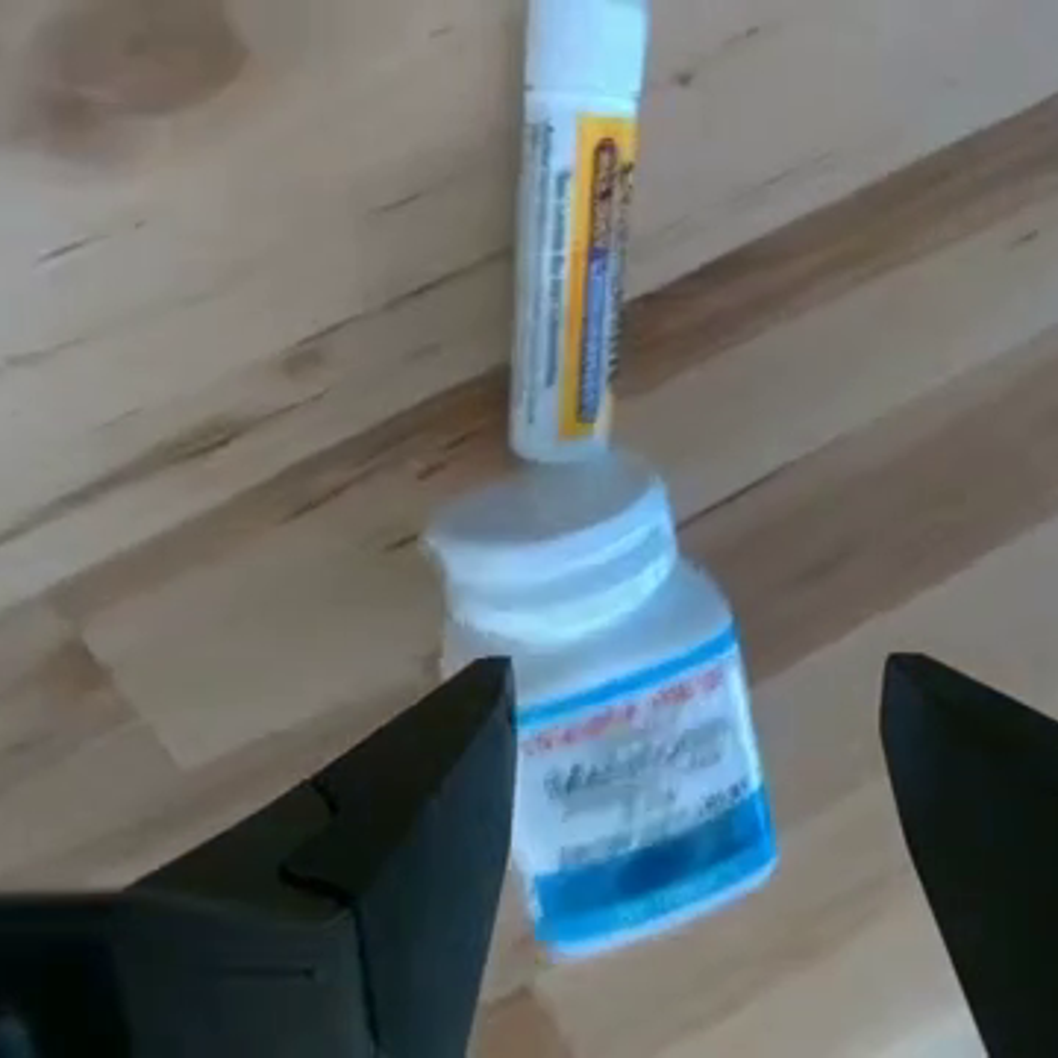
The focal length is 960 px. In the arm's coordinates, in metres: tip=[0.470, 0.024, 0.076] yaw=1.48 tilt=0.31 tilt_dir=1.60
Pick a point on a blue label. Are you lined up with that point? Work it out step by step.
Blue label: at (603, 733)
Spot straight below the gripper: (606, 561)
Gap right in the picture ≈ -0.003 m
Gap up in the picture ≈ -0.026 m
Picture right, in the arm's axes = (cos(yaw), sin(yaw)) = (cos(1.48), sin(1.48)) = (0.091, 0.996)
Picture up, in the arm's axes = (-sin(yaw), cos(yaw)) = (-0.996, 0.091)
Move = gap right · picture right + gap up · picture up = -0.003 · (0.091, 0.996) + (-0.026) · (-0.996, 0.091) = (0.026, -0.005) m
New position = tip + move = (0.470, 0.024) + (0.026, -0.005) = (0.496, 0.019) m
Distance to move = √(0.026² + (-0.005)²) = 0.026 m
Lined up (within 0.02 m)? 0.026 ≥ 0.02, so no
